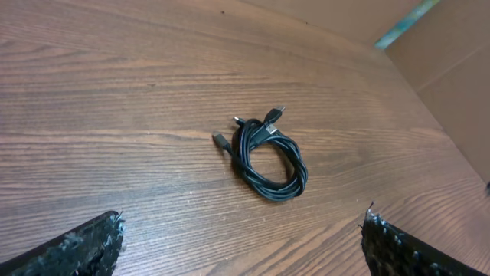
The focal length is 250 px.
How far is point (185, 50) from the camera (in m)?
0.41
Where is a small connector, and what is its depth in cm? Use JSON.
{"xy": [220, 140], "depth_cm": 33.8}
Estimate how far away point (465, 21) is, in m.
0.78
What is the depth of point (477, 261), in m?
0.50
